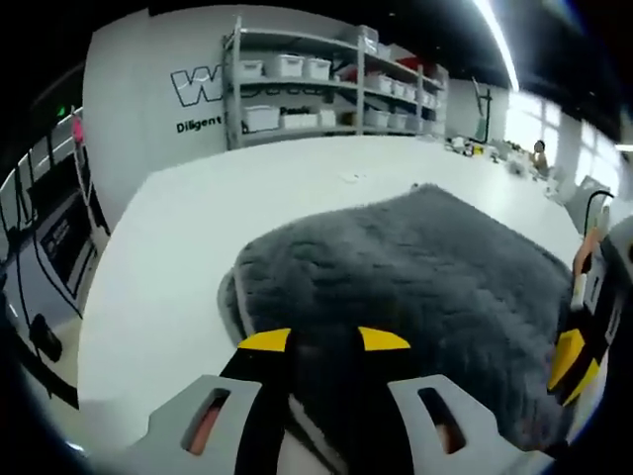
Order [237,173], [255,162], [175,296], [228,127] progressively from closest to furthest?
[175,296] < [237,173] < [255,162] < [228,127]

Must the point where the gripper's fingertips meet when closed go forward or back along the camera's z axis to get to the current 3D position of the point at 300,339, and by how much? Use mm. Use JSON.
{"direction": "back", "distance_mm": 31}

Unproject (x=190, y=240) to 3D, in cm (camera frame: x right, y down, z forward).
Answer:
(-16.2, 0.5, 22.9)

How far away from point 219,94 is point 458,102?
18.178 feet

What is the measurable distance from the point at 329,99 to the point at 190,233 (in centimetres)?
305.1

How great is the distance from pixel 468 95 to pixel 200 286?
20.787 ft

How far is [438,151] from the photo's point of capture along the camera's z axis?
87.6 centimetres

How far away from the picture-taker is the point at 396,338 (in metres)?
0.076

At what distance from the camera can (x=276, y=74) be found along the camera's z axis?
1.540 m

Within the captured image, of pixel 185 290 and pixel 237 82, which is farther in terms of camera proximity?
pixel 237 82

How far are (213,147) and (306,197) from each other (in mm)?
2305

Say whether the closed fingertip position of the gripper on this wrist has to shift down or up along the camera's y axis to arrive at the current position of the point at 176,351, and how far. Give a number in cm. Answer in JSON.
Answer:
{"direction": "down", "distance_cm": 3.4}

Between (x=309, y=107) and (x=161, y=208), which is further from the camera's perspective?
(x=309, y=107)

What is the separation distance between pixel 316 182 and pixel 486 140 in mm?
2208

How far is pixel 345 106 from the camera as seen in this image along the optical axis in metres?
2.733

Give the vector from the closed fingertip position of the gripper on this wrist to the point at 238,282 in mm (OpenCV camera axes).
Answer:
(-50, -21, 4)

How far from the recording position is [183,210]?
0.994 feet

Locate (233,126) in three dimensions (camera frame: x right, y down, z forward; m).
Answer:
(-0.861, -1.114, 1.774)

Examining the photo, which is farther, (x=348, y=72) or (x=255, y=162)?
(x=348, y=72)

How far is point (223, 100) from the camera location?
71.71 inches

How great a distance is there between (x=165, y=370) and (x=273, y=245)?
0.128 meters

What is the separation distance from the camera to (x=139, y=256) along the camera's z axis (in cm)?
19.8

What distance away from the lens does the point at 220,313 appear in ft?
0.477

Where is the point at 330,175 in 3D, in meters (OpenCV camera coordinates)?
(0.023, -0.127, 0.422)

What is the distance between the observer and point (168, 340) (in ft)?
0.382

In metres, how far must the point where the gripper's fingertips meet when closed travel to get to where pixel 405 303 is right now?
0.055

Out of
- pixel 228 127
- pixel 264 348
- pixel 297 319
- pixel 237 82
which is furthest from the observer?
pixel 228 127
